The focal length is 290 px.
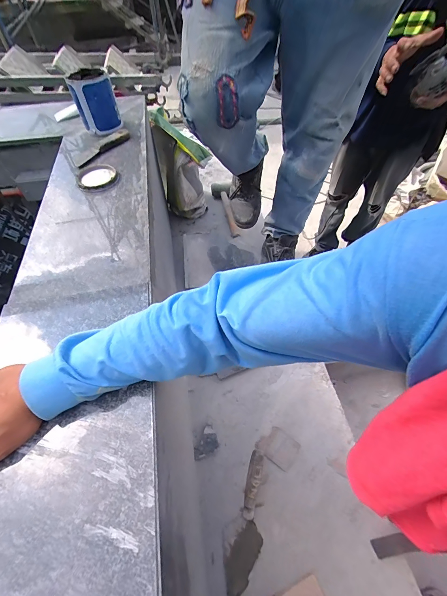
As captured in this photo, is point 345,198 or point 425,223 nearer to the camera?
point 425,223

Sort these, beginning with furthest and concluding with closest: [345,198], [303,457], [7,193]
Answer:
[345,198] > [7,193] > [303,457]

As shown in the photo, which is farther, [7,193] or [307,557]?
[7,193]

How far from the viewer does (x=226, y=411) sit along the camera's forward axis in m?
0.767

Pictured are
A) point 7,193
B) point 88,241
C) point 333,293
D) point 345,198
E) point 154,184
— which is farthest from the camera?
point 345,198

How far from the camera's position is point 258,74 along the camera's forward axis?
1.660ft

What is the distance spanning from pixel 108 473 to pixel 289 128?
2.466 feet

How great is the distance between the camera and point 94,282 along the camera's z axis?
1.522 ft

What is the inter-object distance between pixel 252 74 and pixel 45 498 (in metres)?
0.674

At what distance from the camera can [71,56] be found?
2.115 m

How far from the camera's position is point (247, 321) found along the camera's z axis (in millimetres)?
286

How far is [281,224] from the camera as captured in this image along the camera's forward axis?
897mm

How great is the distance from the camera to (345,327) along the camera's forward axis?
8.93 inches

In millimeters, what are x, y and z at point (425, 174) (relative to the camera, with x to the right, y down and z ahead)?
(1445, -881, 2044)

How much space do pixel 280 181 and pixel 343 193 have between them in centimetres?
82.8

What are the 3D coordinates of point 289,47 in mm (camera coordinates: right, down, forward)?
(123, -464, 530)

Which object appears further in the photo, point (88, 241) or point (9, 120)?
point (9, 120)

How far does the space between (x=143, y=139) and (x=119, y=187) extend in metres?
0.214

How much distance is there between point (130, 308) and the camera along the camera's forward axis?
0.428 m

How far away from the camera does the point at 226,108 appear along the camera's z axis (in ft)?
1.615

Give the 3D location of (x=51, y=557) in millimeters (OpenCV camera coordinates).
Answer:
(-160, 241, 265)

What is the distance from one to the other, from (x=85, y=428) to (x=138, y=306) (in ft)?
0.572

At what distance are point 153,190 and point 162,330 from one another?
95.5 centimetres
